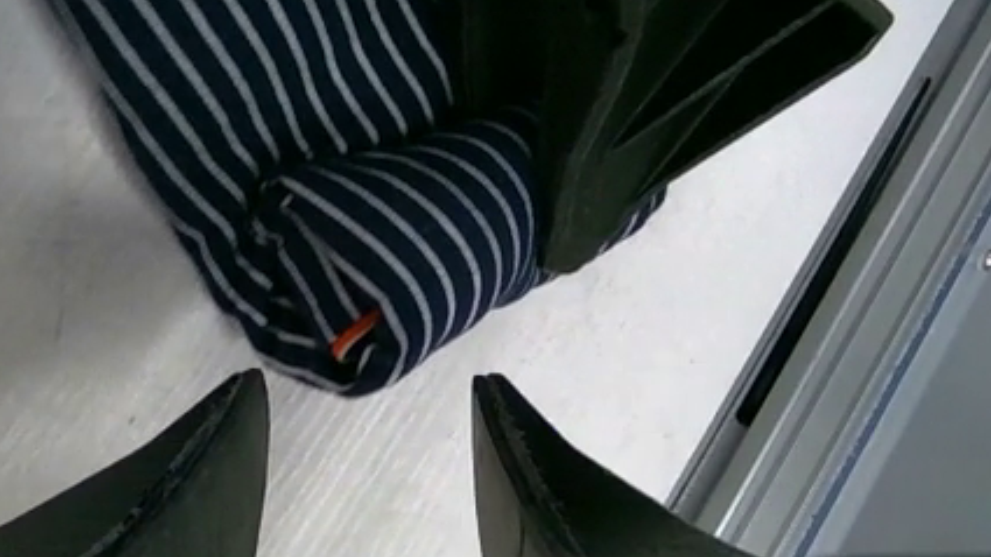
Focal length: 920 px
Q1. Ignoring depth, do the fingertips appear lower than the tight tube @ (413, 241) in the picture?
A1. Yes.

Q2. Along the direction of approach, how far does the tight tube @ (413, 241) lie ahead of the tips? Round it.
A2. That'd be 3 cm.

